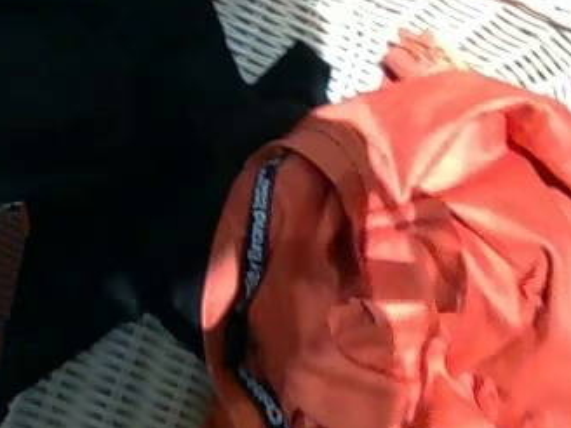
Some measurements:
**Question:** What's the camera depth reading for the spot at pixel (x=437, y=376), in mm? Roughly is fine. Tell me briefly.
**Answer:** 272 mm, roughly.

**Question:** Report the point-to-point distance between the spot at pixel (x=443, y=373) and the red-orange garment @ (x=434, y=317). (Unit: mm) Roughly is fine. Tell me briefly.
**Answer:** Just about 27 mm.

**Question:** How far off is the red-orange garment @ (x=434, y=317) from whoever took this picture, in mm? Roughly is fine. Tell me briefly.
**Answer:** The camera is 261 mm from the red-orange garment @ (x=434, y=317).

**Question:** Next, the distance between the spot at pixel (x=549, y=101) and the spot at pixel (x=251, y=352). (Unit: mm) Roughly is fine. Tell me briefly.
**Answer:** roughly 147 mm

**Question:** What depth does the camera see the spot at pixel (x=248, y=347) at, in mm? Roughly is fine. Tell me briefly.
**Answer:** Roughly 265 mm from the viewpoint.

**Question:** Can you tell if the spot at pixel (x=32, y=347) is more than 480 mm away from the camera?
**Answer:** No.

